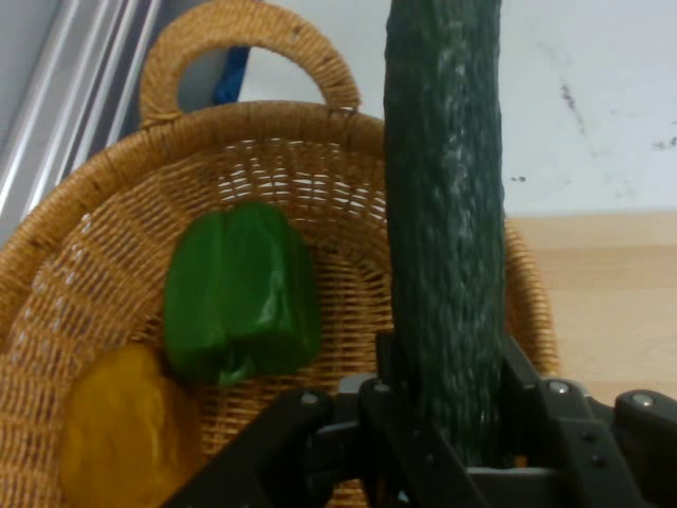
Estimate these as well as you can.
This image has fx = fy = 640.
[request] Who's closer to the camera, the point at (289, 228) or the cucumber located at (444, 234)?
[reply] Looks like the cucumber located at (444, 234).
[request] farther from camera: the point at (463, 159) or the point at (199, 35)?
[reply] The point at (199, 35), I'd say.
[request] Give me the range from the camera to the point at (98, 200). A rough figure will do.
[reply] Looks like 0.32 m.
[request] Distance, the point at (463, 159) to the cucumber located at (444, 234)? A rough figure will do.
[reply] roughly 0.02 m
[request] If I'm looking through this camera, how far away is the point at (189, 234)? A rough figure will do.
[reply] The camera is 0.30 m from the point at (189, 234).
[request] How far apart, point to point, are the point at (79, 206) and the point at (98, 200)? A rough figure will do.
[reply] Close to 0.01 m.
[request] If you measured from the camera, would the point at (79, 206) or the point at (426, 430) be closer?
[reply] Should be the point at (426, 430).
